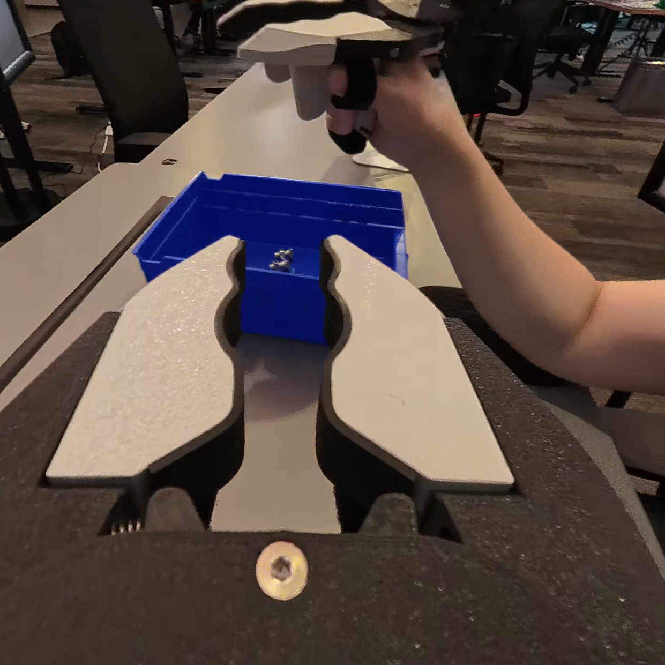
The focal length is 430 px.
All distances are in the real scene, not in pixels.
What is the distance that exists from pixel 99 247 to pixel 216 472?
621 millimetres

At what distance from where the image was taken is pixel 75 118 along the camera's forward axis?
2802 mm

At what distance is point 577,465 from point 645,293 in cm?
38.6

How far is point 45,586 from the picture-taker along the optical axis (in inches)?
1.93

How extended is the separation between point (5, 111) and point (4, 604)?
3.593 feet

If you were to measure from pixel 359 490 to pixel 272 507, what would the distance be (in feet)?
1.017

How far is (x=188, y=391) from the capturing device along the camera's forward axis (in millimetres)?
76

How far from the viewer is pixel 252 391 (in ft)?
1.441

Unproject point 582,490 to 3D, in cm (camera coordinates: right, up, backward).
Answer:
(3.5, -2.2, -7.1)

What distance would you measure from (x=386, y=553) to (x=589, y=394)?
19.35 inches

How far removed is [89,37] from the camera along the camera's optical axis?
1.052 meters

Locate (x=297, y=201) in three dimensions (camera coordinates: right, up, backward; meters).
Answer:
(-0.051, 0.185, -0.577)

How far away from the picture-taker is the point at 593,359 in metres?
0.411

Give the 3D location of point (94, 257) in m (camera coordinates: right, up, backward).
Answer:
(-0.338, 0.107, -0.564)

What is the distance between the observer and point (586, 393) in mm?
482

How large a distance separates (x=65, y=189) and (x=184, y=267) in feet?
8.174

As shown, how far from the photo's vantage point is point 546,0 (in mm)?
1820

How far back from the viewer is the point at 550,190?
8.118ft
